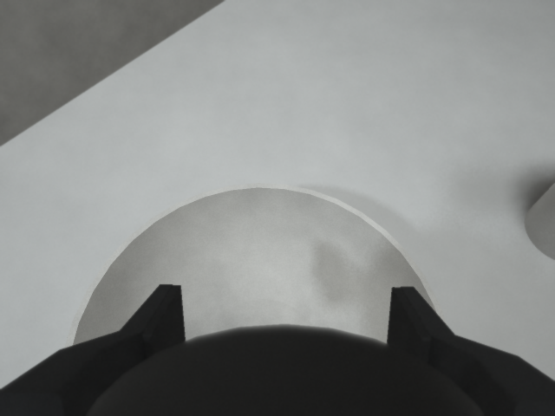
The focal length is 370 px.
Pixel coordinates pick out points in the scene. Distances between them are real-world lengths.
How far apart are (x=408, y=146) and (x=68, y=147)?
254 millimetres

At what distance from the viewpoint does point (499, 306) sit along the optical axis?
0.228 metres

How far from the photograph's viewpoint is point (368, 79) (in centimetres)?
32.0

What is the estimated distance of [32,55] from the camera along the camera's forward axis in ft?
1.686

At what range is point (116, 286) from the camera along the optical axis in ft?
0.587

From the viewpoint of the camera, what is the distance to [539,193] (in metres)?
0.271

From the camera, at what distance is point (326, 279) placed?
0.709 ft

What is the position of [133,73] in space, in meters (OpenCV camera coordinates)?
(-0.120, -0.113, 0.309)

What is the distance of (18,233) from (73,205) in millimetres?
35

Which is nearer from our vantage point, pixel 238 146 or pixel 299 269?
pixel 299 269

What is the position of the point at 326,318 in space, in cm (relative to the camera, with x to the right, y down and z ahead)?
(2.8, 6.4, 21.4)

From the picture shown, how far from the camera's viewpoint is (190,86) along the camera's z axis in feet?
1.002

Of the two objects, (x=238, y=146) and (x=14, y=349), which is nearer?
(x=14, y=349)

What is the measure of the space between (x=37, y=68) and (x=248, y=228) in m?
0.502

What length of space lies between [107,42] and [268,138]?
0.462 m

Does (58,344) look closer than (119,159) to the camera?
Yes

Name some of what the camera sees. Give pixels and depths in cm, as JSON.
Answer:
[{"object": "bowl", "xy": [256, 265], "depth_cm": 22.1}]

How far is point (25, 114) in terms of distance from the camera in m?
0.556
